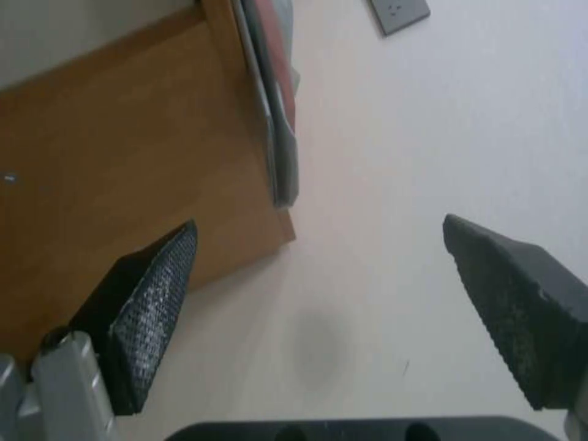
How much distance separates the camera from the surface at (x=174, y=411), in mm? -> 430 mm
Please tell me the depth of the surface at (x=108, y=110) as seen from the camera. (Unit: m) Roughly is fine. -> 0.18 m
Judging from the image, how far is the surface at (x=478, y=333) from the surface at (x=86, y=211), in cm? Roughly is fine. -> 47 cm
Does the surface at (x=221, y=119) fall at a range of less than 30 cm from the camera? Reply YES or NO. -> YES
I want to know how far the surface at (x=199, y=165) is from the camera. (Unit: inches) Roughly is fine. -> 10 in
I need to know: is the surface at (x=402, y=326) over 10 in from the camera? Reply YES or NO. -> YES
